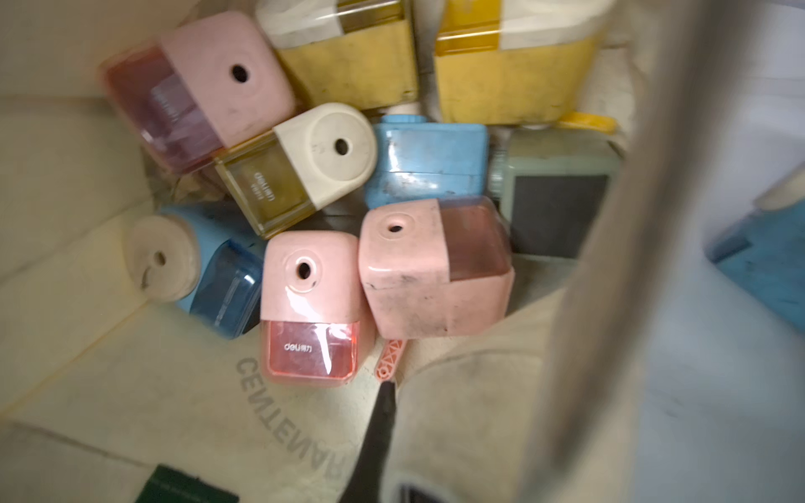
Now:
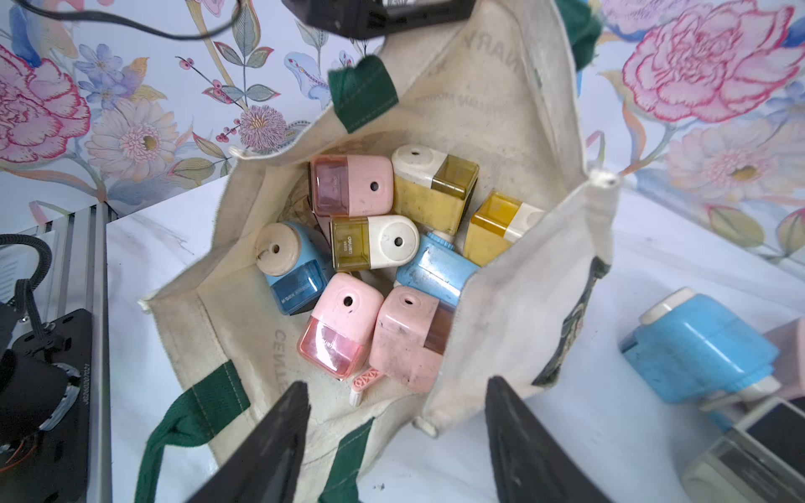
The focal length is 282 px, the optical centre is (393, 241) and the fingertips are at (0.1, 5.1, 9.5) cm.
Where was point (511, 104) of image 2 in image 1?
out of view
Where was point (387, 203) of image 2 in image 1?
[281, 96]
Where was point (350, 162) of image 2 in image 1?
[170, 49]
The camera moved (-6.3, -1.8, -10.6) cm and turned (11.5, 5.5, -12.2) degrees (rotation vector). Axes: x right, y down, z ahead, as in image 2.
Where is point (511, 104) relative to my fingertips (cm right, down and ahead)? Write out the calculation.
Match in image 1: out of view, so can't triangulate
Depth ≈ 21.2 cm
Right of the camera ≈ 8.9 cm
Down from the camera ≈ -9.6 cm
Offset = (right, down, depth) - fingertips = (8.9, -9.6, 21.2) - (0.1, 5.1, 9.5) = (8.8, -14.7, 11.7) cm
Between the fingers? no
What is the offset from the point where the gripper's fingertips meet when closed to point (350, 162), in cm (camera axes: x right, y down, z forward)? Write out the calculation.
Match in image 1: (170, 49)
Lens distortion: small
With the camera's turn undone = (170, 49) rotated by (-11.5, -5.5, 12.2) degrees = (194, 71)
Parallax in x = 194 - 350 = -156 px
Pixels from centre = 194 - 393 = -199 px
Depth = (focal length * move right - pixels from centre * move ahead) / parallax = (282 * (-6.3) - (-199) * (-10.6)) / (-156) = (-1776.6 - 2109.4) / (-156) = -3886 / (-156) = 24.9 cm
Right of the camera ≈ -3.8 cm
Down from the camera ≈ -6.4 cm
Offset = (right, down, depth) - fingertips = (-3.8, -6.4, 24.9) - (0.1, 5.1, 9.5) = (-3.9, -11.5, 15.4) cm
Between the fingers? no
